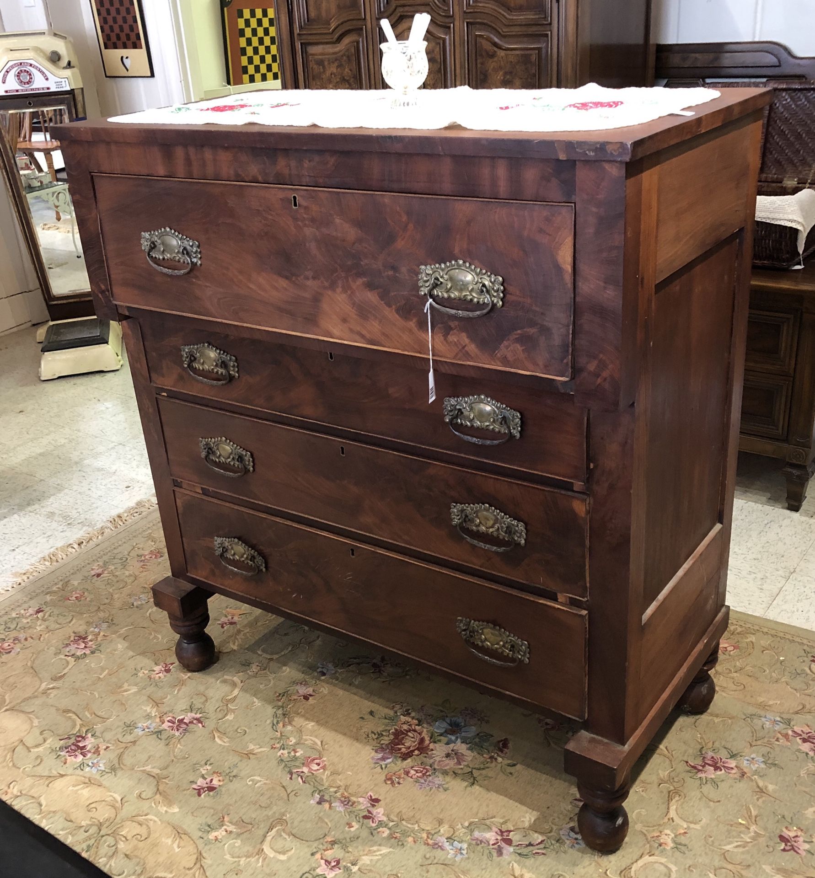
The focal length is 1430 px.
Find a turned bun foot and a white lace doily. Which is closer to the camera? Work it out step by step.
Turned bun foot: at (187, 622), depth ≈ 302.5 cm
White lace doily: at (435, 109), depth ≈ 238.1 cm
Comparison: 238.1 < 302.5
Answer: white lace doily
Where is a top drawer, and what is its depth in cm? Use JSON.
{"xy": [351, 266], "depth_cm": 233.8}
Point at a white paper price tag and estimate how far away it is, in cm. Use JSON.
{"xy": [430, 351], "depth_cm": 230.5}
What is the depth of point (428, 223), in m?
2.23
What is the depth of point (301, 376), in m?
2.58
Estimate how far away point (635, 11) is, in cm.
394.7
